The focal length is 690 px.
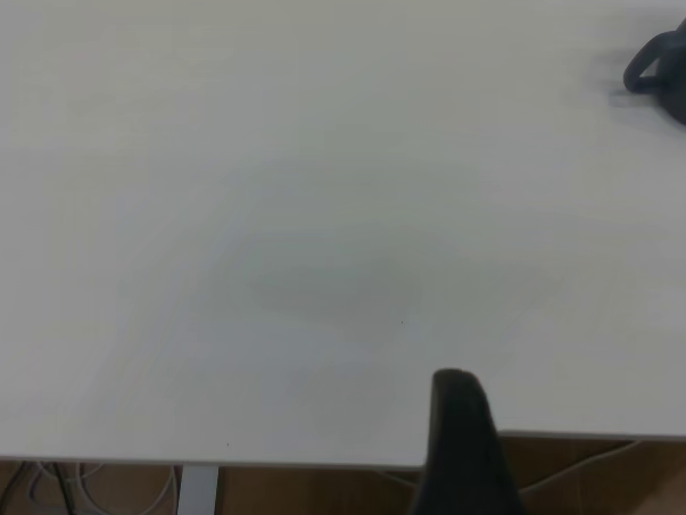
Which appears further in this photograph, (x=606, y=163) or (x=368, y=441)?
(x=606, y=163)

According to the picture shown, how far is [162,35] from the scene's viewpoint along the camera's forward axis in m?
0.60

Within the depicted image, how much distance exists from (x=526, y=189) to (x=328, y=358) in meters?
0.20

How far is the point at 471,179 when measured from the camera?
54.4cm

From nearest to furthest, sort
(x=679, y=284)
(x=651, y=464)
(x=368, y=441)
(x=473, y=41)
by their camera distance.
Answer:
(x=368, y=441) → (x=679, y=284) → (x=473, y=41) → (x=651, y=464)

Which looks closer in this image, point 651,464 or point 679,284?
point 679,284

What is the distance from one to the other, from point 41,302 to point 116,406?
9.6 cm

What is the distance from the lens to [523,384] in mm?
478

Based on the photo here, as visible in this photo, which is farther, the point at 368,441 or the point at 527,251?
the point at 527,251

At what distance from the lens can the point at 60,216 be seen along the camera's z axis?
52.5 cm

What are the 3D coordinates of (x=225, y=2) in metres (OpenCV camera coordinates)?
(-0.102, -0.223, 0.614)

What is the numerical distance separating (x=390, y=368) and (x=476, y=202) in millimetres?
148

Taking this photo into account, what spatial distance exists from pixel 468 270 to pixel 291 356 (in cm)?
14.4

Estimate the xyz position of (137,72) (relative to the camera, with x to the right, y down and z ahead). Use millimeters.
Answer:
(-170, -154, 581)

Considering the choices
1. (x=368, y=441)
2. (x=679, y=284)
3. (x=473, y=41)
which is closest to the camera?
(x=368, y=441)

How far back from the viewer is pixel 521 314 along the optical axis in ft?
1.64

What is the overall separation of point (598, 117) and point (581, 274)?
0.14 metres

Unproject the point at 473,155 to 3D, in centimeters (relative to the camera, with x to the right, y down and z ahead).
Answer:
(10.4, -8.1, 55.3)

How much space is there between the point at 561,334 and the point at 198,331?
25.5 centimetres

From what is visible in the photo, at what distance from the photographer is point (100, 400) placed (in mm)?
469

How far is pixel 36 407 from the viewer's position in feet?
1.53

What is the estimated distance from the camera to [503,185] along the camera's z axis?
54.2cm

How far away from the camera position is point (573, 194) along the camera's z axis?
540 mm
